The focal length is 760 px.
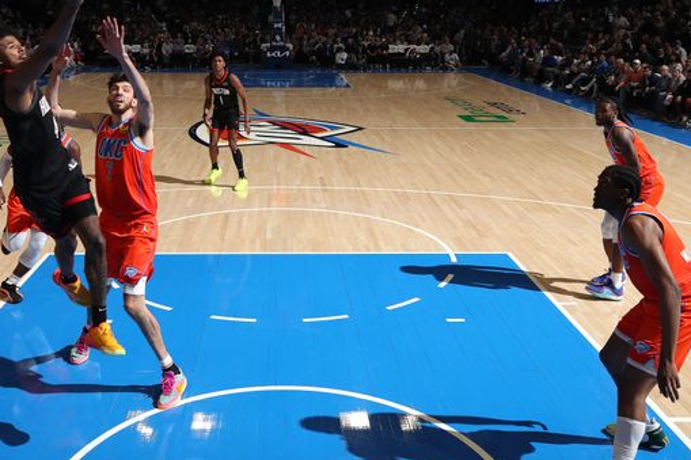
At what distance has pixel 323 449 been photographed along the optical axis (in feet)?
12.6

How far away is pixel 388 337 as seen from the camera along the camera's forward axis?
5143 mm

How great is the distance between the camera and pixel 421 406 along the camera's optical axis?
429cm

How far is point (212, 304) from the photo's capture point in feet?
18.3

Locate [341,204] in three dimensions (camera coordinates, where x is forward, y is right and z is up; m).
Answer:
(8.56, -0.05, 0.29)

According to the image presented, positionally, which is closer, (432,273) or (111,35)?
(111,35)

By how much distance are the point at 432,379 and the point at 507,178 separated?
589cm

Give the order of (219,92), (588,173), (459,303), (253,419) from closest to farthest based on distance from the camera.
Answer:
(253,419)
(459,303)
(219,92)
(588,173)

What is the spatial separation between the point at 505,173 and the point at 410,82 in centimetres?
1205

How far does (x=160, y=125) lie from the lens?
13494mm

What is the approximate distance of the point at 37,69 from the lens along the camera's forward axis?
3152 mm

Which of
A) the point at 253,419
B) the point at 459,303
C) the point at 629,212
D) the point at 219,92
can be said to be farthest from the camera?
the point at 219,92

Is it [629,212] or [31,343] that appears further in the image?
[31,343]

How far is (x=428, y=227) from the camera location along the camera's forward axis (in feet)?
25.4

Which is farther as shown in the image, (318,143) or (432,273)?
(318,143)

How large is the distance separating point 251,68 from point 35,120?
2207 centimetres

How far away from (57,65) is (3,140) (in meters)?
9.00

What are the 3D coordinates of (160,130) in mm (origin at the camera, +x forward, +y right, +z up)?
(12982, -3236, 1734)

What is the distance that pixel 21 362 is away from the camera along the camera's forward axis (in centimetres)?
458

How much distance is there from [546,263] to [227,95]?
422cm

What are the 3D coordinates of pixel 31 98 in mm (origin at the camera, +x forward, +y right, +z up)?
(3550, -1529, 640)

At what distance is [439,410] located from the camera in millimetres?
4257

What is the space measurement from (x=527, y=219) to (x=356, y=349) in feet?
12.5
